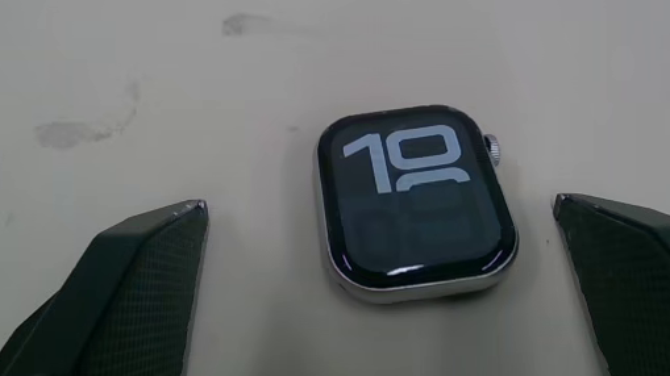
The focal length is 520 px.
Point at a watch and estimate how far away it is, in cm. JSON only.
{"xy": [415, 216], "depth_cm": 8.9}
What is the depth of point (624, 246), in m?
0.078
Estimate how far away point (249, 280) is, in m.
0.093
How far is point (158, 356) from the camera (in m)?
0.078
